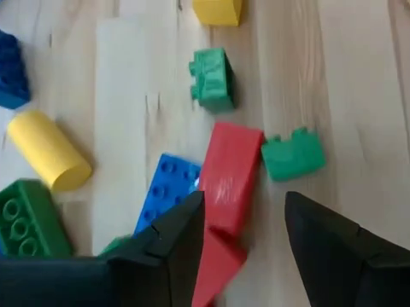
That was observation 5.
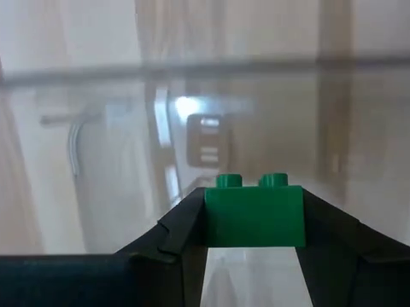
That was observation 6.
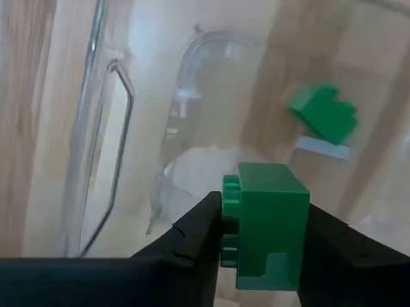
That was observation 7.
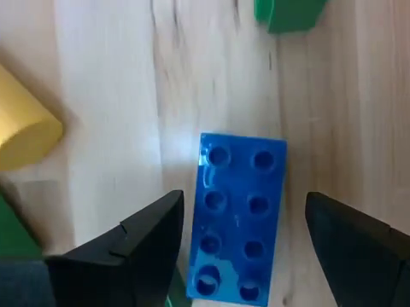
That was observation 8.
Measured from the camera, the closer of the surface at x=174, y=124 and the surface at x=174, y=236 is the surface at x=174, y=236.
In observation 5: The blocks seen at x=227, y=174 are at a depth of 0.16 m.
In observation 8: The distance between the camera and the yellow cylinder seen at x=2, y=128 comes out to 0.10 m.
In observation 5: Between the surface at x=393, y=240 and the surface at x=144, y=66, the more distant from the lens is the surface at x=144, y=66.
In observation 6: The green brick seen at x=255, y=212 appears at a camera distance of 0.09 m.
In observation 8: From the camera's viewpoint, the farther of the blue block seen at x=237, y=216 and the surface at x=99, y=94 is the surface at x=99, y=94.
